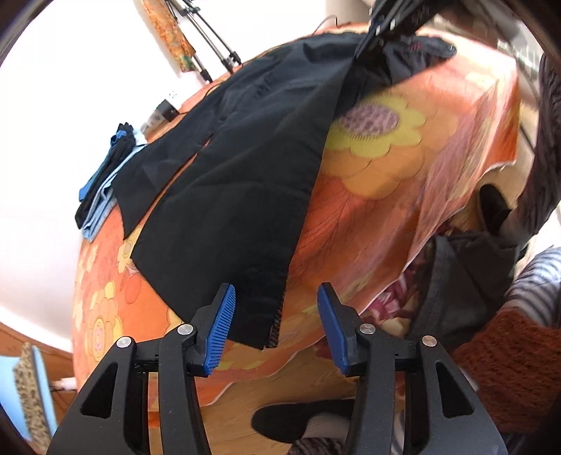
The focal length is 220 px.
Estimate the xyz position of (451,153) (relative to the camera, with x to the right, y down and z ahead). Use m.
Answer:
(0.160, -0.072, 0.137)

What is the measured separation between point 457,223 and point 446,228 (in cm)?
3.6

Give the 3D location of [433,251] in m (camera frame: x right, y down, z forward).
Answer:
(0.324, 0.039, 0.355)

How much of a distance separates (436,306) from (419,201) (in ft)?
0.923

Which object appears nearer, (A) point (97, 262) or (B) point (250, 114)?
(B) point (250, 114)

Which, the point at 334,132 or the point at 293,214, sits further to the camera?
the point at 334,132

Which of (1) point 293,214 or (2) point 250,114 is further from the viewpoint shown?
(2) point 250,114

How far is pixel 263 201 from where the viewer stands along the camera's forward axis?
146 millimetres

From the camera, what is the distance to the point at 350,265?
17.2 cm

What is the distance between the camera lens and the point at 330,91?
0.484 feet

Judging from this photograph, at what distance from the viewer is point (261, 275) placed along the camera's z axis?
4.98 inches

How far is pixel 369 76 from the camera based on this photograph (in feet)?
0.508

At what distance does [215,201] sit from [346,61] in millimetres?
276

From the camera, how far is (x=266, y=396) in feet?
1.264

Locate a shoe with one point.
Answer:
[298, 420]

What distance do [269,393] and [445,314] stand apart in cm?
40.5

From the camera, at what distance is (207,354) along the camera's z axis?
0.213 feet

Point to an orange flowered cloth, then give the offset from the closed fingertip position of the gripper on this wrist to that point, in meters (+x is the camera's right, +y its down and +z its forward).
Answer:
[385, 182], offset (0.069, -0.066, -0.010)

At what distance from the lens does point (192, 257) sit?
0.520 feet
